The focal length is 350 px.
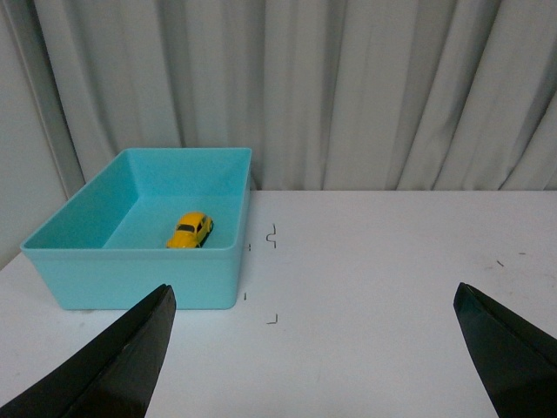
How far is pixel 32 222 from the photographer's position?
56.2 cm

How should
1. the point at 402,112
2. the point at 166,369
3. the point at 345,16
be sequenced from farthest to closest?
the point at 402,112 → the point at 345,16 → the point at 166,369

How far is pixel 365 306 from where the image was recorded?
17.47 inches

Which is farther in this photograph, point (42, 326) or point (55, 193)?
point (55, 193)

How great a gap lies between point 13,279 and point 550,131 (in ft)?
2.899

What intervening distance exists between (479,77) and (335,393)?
0.519m

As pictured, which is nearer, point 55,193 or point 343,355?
point 343,355

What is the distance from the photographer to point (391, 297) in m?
0.457

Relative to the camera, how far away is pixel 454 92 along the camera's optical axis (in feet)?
1.863

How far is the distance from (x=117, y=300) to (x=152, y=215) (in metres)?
0.225

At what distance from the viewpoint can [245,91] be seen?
1.852 ft

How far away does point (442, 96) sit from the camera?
564mm

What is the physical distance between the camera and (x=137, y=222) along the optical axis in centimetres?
59.5

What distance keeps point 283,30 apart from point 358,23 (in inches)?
4.34

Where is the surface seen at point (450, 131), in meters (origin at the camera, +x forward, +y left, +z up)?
(0.611, -0.305, 0.145)

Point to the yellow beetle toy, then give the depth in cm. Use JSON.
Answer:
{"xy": [190, 230], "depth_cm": 49.2}

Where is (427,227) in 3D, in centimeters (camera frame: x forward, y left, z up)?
(60.5, -26.1, -2.4)

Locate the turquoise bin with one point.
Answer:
(149, 279)

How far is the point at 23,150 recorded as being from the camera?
1.751 ft
